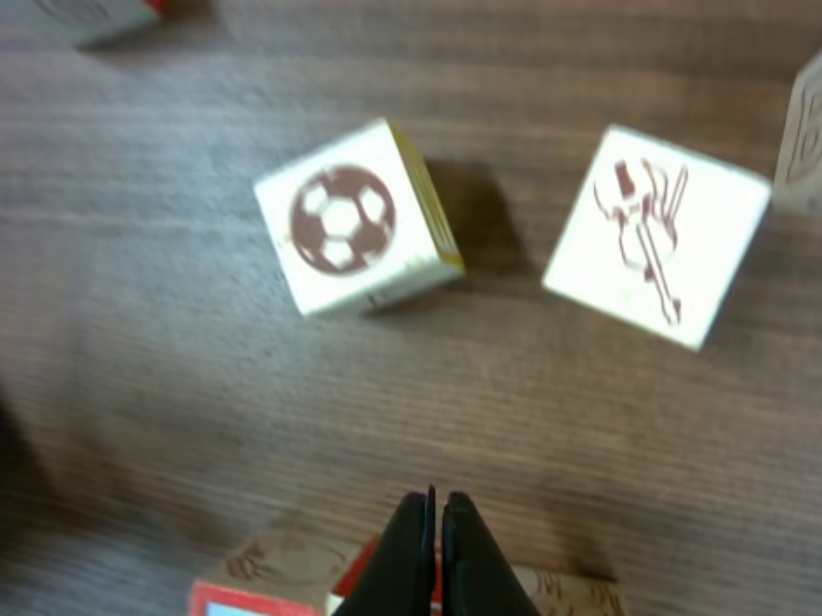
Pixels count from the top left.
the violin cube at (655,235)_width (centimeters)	3
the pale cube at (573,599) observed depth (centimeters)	12
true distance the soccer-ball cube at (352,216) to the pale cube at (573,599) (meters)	0.09
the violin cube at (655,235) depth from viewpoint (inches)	4
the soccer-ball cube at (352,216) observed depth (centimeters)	11
